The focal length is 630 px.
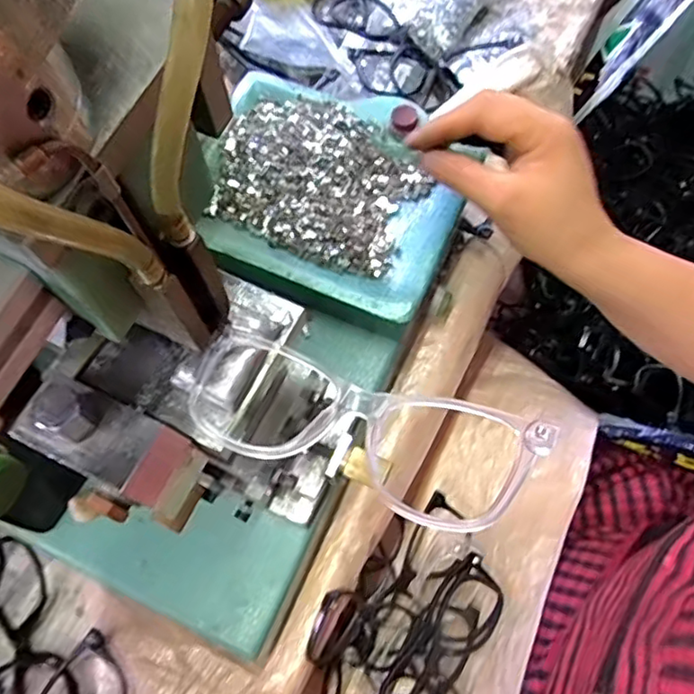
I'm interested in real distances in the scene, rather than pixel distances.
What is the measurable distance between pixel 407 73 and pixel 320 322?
0.837ft

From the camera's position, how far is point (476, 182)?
35.7cm

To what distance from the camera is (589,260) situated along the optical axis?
35.7cm

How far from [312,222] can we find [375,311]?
78 mm

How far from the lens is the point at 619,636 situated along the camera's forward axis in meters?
0.28

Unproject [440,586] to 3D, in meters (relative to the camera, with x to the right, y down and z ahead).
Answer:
(0.072, 0.185, 0.483)

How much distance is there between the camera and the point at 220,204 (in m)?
0.43

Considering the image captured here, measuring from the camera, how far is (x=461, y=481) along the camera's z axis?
523 millimetres

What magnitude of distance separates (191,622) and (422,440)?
7.26 inches

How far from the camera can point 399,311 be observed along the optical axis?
38.6cm

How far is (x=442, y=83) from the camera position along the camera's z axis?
0.55 m

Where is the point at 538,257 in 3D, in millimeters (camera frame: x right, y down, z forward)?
(111, -52, 366)

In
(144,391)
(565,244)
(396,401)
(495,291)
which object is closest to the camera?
(396,401)

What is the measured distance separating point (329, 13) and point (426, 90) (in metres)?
0.11

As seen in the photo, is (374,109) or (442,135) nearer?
(442,135)

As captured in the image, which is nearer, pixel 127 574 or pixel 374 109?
pixel 127 574

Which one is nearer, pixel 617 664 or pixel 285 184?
pixel 617 664

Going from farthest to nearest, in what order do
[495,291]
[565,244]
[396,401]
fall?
[495,291], [565,244], [396,401]

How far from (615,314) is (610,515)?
0.570 ft

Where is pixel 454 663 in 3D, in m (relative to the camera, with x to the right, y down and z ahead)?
(0.076, 0.226, 0.446)

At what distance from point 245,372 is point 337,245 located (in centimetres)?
17.5

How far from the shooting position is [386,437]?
0.42 m

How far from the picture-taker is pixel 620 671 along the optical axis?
0.27 metres
